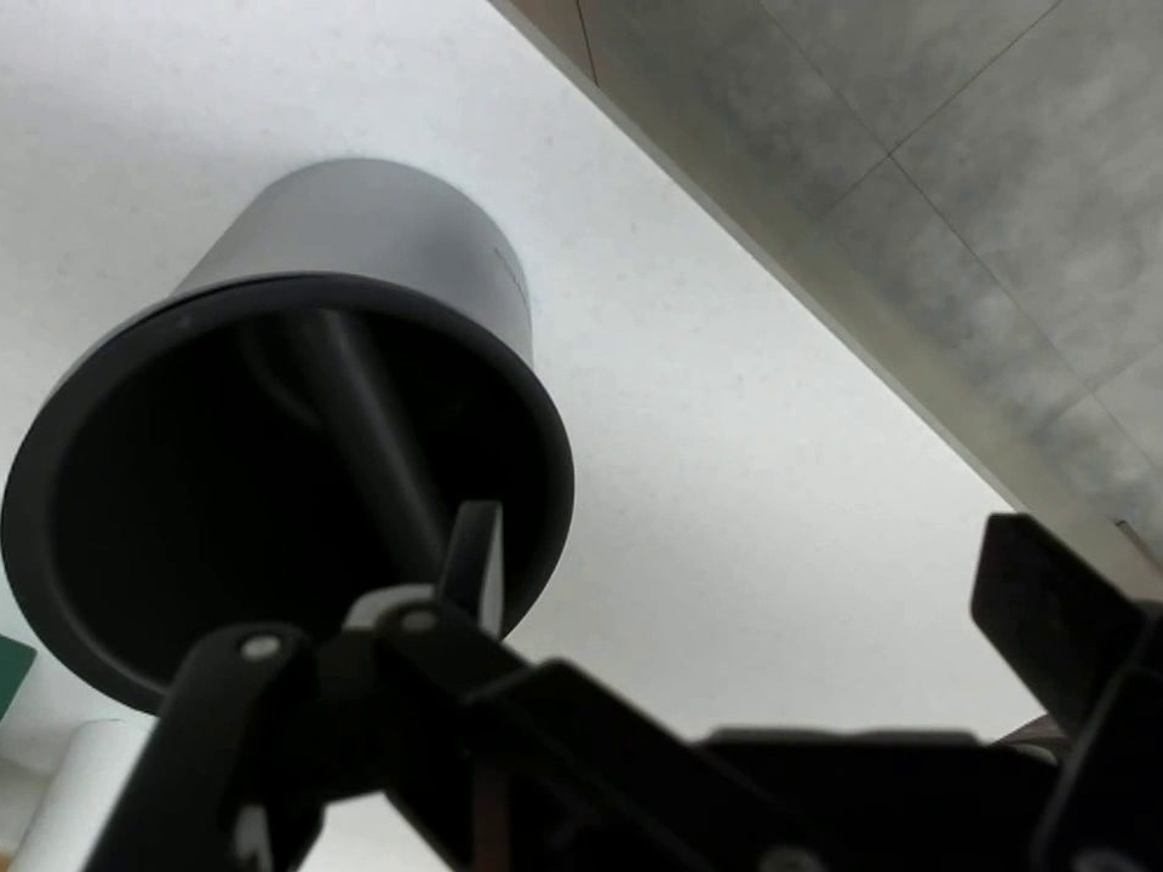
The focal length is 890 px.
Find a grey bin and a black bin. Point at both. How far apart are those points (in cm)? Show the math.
Grey bin: pixel (378, 218), depth: about 31.9 cm
Black bin: pixel (198, 533), depth: about 35.6 cm
Difference across the image: about 14.2 cm
Depth difference = 35.6 - 31.9 = 3.7 cm
Straight-line distance = sqrt(difference across the image^2 + depth difference^2) = sqrt(14.2^2 + 3.7^2) = 14.7 cm
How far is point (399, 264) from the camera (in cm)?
28.3
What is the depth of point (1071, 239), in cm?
138.2
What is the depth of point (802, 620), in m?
0.571
